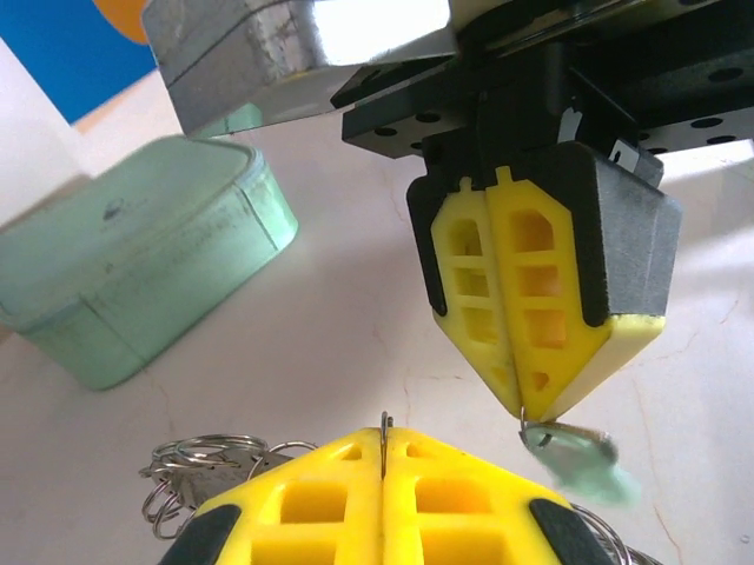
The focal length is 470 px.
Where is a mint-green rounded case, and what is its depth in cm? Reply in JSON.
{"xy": [141, 276], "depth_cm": 37.1}
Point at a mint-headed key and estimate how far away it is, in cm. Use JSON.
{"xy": [579, 457], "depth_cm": 12.1}
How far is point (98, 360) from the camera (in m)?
0.371
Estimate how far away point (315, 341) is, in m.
0.359
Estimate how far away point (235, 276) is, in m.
0.432
